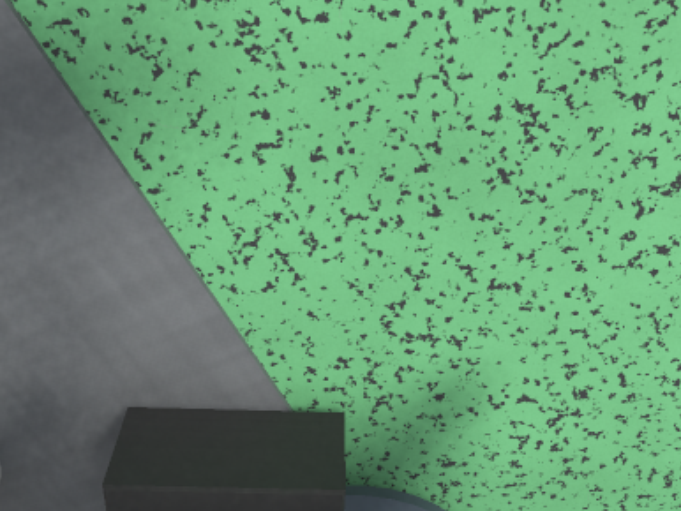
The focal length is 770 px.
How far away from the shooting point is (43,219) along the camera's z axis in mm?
192

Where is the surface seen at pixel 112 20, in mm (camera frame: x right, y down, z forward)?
(-50, -52, 168)

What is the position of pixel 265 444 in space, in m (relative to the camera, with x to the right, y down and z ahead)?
(-0.021, 0.052, 0.214)

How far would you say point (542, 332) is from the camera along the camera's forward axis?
0.705 feet

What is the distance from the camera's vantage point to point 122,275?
0.660 ft

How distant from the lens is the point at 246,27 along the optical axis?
0.554 feet

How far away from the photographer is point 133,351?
21.5 cm

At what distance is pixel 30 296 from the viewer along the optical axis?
205 millimetres

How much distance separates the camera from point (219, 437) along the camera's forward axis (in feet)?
0.707

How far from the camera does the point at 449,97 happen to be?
0.584 ft
